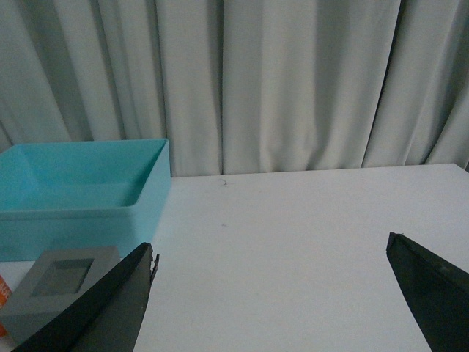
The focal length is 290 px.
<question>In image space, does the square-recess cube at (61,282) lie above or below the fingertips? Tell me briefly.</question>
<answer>In the shot, the square-recess cube at (61,282) is below the fingertips.</answer>
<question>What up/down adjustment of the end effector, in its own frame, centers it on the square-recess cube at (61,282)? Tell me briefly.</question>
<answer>The gripper should go 8.1 inches down.</answer>
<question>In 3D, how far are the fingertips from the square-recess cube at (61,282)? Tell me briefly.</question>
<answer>13.2 inches from the fingertips.</answer>
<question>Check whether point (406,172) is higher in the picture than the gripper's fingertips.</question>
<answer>Yes.</answer>
